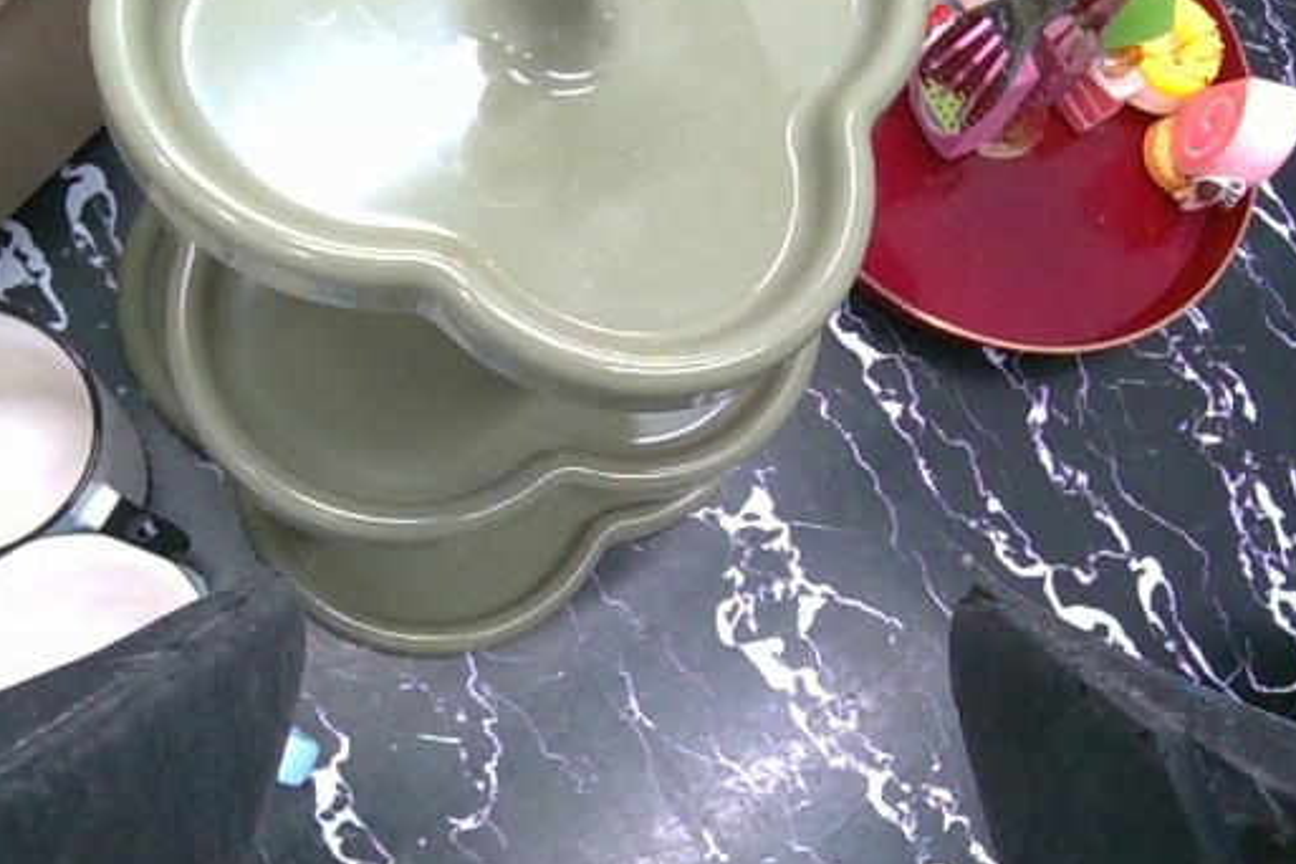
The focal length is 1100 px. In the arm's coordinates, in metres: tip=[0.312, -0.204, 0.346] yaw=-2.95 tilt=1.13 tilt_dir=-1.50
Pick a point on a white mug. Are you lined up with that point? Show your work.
White mug: at (74, 589)
Spot straight below the gripper: (436, 679)
Offset right in the image: about -0.120 m
Offset up in the image: about 0.021 m
Image right, in the arm's axes = (cos(yaw), sin(yaw)) = (cos(-2.95), sin(-2.95)) = (-0.982, -0.190)
Image up, in the arm's axes = (-sin(yaw), cos(yaw)) = (0.190, -0.982)
Move = offset right * image right + offset up * image up = -0.120 * (-0.982, -0.190) + 0.021 * (0.190, -0.982) = (0.122, 0.002) m
New position = tip + move = (0.312, -0.204) + (0.122, 0.002) = (0.434, -0.202) m
Length of the move = sqrt(0.122^2 + 0.002^2) = 0.122 m
Lined up (within 0.02 m)? 0.122 >= 0.02, so no
